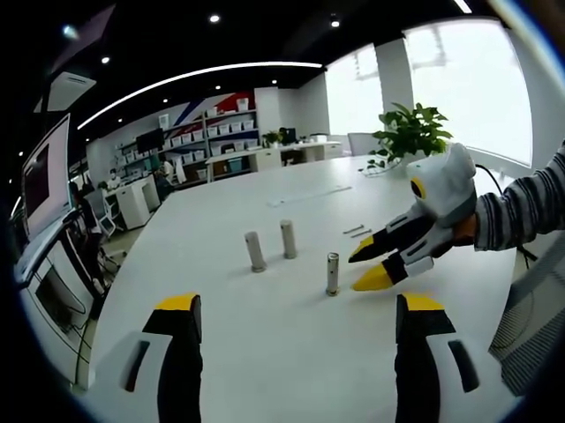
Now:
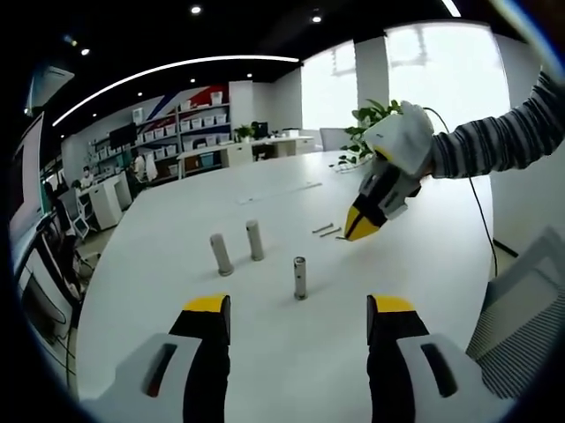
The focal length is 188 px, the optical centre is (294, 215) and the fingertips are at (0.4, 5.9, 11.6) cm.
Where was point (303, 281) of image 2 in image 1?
[335, 277]
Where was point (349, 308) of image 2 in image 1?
[381, 306]
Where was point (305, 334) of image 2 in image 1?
[335, 329]
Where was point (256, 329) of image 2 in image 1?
[286, 323]
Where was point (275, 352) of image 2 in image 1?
[304, 347]
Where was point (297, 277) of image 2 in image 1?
[330, 272]
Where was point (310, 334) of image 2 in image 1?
[340, 329]
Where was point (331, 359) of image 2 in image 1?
[360, 354]
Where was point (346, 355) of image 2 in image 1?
[375, 351]
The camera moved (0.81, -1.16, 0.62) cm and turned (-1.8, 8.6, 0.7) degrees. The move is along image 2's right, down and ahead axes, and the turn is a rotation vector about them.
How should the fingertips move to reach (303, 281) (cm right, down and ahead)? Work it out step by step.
Match in image 1: (335, 277)
Lens distortion: small
Corrected for the turn = (335, 277) rotated by (1.8, -8.6, -0.7) degrees = (307, 269)
Parallax in y = 269 − 281 = -12 px
Pixels from centre = 269 − 215 = 54 px
Depth = (focal length × move down − pixels from centre × move ahead) / parallax = (188 × (-1.16) − 54 × 0.62) / (-12) = (-218.08 − 33.48) / (-12) = -251.56 / (-12) = 21.0 cm
Right of the camera ≈ 1.1 cm
Down from the camera ≈ 7.7 cm
From the fingertips = (right, down, depth) − fingertips = (1.1, 7.7, 21.0) − (0.4, 5.9, 11.6) = (0.7, 1.8, 9.4) cm
Is that point where the fingertips would close? no
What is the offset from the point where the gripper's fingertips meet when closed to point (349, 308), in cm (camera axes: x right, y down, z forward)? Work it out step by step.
Match in image 1: (381, 306)
Lens distortion: too large to triangulate
Estimated depth ≈ 20.5 cm
Right of the camera ≈ 6.8 cm
Down from the camera ≈ 11.5 cm
From the fingertips = (right, down, depth) − fingertips = (6.8, 11.5, 20.5) − (0.4, 5.9, 11.6) = (6.4, 5.6, 8.9) cm
Is that point where the fingertips would close? no
